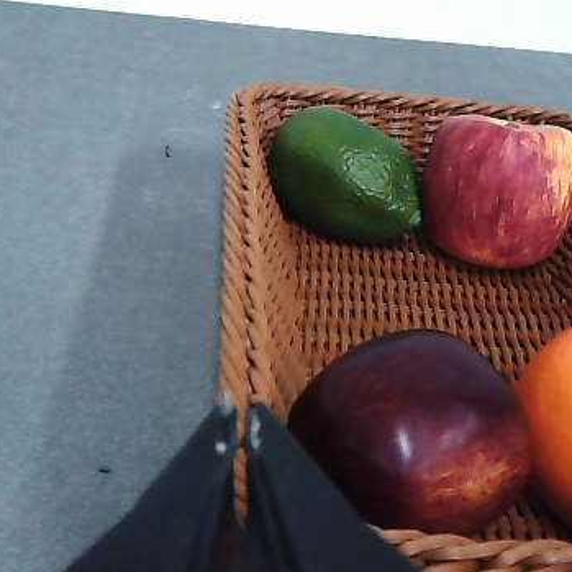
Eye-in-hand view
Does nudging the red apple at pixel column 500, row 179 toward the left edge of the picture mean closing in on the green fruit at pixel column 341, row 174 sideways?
yes

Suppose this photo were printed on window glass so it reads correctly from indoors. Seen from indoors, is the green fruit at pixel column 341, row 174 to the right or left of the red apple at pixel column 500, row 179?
left

